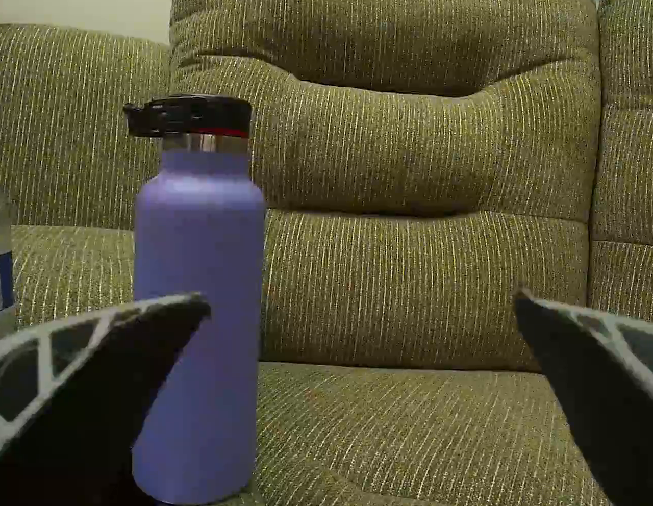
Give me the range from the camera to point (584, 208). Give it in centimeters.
Its depth is about 70.3 cm.
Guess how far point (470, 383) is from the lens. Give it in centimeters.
Looks like 61.4 cm.
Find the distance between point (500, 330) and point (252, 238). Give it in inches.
I get 19.5 in.
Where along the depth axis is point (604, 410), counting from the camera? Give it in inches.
About 3.2 in.
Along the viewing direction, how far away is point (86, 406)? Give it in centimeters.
It's roughly 8.0 cm from the lens.
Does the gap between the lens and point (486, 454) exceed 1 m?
no
